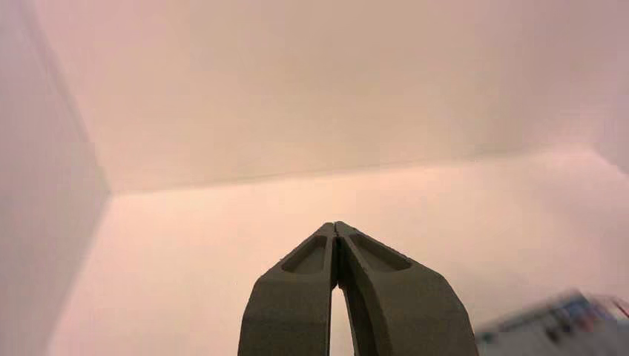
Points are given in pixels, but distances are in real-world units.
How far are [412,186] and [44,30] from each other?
0.63m

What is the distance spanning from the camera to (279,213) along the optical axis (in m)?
0.58

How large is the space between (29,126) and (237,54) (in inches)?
11.33

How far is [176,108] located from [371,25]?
338mm

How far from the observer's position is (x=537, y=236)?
1.732ft

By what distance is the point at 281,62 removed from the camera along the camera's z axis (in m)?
0.50

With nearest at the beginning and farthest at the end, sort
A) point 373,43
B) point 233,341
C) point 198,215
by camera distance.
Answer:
point 233,341 → point 373,43 → point 198,215

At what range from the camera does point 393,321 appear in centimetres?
7.0

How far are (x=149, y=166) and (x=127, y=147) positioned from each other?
4.8 centimetres

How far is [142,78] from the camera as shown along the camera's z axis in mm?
485

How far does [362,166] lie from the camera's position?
654mm

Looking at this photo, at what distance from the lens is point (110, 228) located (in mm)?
547

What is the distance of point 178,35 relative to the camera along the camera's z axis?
1.505ft

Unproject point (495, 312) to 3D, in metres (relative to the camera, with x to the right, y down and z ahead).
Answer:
(0.242, 0.176, 0.423)

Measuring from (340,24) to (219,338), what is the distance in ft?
1.55

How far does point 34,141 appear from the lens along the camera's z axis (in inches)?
16.30

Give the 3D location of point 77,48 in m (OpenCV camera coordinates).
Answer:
(-0.332, -0.186, 0.448)

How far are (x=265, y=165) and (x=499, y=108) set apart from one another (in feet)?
1.53

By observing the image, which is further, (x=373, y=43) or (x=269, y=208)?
(x=269, y=208)

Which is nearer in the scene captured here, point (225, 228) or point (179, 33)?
point (179, 33)

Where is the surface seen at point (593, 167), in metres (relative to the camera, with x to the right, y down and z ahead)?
(0.596, -0.027, 0.677)

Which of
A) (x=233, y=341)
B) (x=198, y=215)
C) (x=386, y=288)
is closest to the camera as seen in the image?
(x=386, y=288)

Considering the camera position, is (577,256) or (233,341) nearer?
(233,341)
